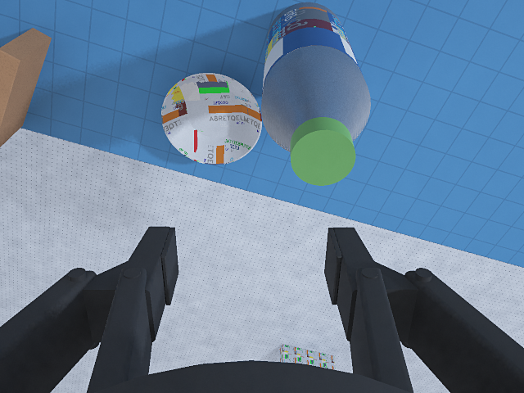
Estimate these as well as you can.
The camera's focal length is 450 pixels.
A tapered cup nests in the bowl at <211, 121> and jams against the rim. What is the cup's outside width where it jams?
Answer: 0.081 meters.
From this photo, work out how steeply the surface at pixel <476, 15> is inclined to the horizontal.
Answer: 0°.
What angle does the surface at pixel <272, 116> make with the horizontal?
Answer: 63°.
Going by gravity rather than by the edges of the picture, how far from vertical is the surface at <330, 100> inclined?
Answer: 27°.
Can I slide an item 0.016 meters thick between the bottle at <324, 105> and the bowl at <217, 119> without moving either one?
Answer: Yes.
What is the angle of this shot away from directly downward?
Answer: 36°.
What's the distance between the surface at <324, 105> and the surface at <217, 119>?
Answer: 0.184 meters.
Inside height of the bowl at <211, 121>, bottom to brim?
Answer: 0.018 meters.
